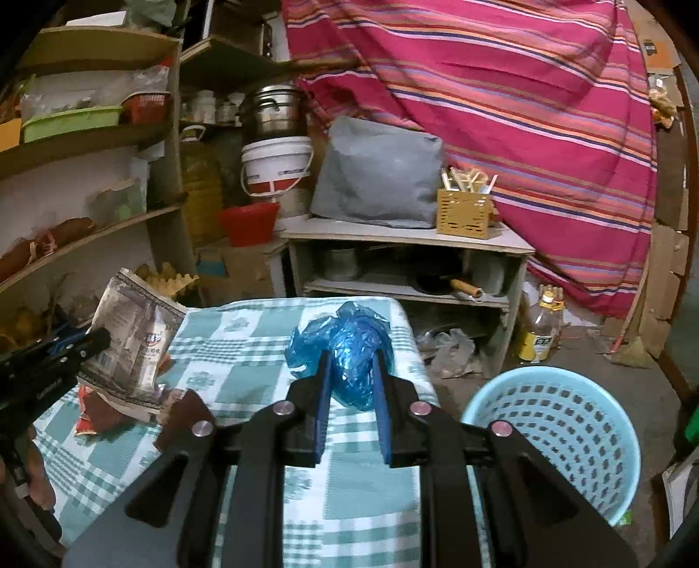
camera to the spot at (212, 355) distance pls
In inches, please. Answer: About 15 inches.
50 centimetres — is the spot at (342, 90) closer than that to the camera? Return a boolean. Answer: False
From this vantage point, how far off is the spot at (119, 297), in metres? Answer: About 0.18 metres.
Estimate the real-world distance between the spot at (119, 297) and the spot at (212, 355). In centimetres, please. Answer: About 23 centimetres.
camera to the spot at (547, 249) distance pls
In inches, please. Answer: About 36 inches.
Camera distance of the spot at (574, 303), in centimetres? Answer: About 100 centimetres.
